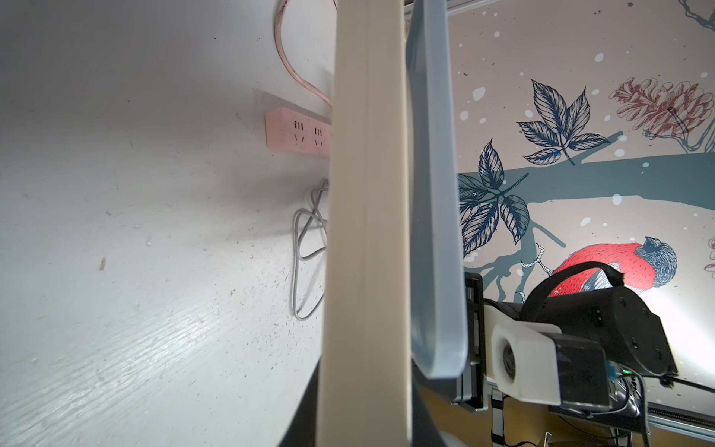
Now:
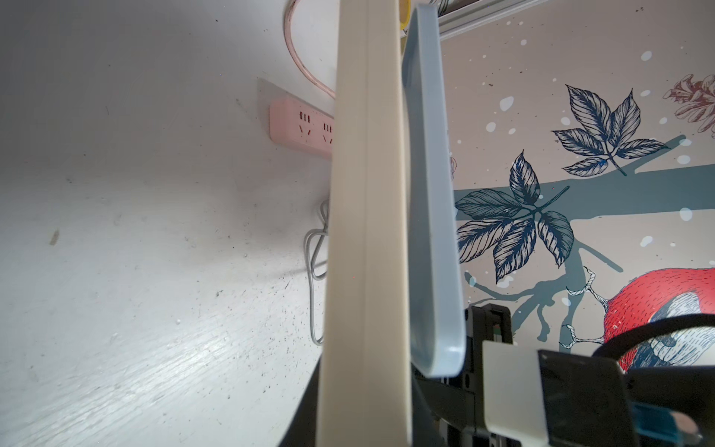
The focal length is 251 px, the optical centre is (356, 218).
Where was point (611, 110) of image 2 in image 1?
[567, 105]
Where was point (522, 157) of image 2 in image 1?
[490, 145]
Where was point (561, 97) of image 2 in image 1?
[526, 91]
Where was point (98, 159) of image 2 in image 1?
[129, 190]
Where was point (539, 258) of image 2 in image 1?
[500, 236]
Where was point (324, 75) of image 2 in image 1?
[312, 75]
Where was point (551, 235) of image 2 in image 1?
[511, 216]
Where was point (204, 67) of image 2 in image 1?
[207, 88]
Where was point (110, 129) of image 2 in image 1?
[136, 161]
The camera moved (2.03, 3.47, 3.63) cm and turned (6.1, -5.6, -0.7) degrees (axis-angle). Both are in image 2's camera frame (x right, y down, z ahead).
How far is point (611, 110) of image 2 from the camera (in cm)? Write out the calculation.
In image 1: (567, 105)
Lens distortion: small, but non-square pixels can throw off triangulation
Depth by eye: about 55.1 cm
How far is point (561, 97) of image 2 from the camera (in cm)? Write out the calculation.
In image 1: (526, 91)
Lens distortion: small, but non-square pixels can throw off triangulation
Depth by eye: about 59.4 cm
